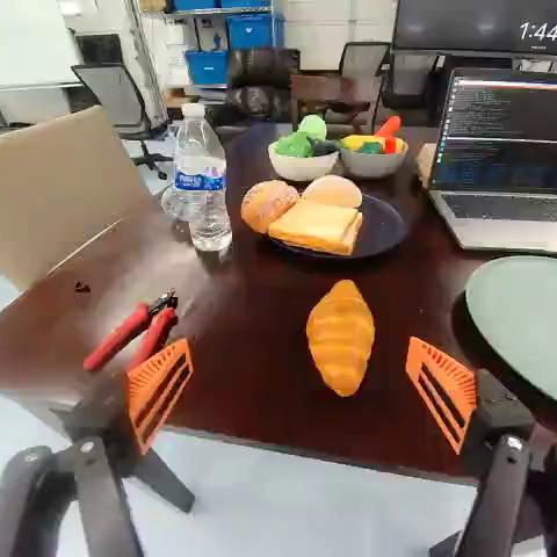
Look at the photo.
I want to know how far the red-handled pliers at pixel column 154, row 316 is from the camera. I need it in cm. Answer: Depth: 31.4 centimetres.
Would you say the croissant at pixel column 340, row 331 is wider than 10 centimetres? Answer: nope
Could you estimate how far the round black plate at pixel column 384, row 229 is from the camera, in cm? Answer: Depth: 46.3 centimetres.
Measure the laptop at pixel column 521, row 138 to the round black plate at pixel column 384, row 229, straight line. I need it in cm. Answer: That's roughly 33.6 centimetres.
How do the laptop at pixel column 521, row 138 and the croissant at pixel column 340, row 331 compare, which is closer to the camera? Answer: The croissant is in front.
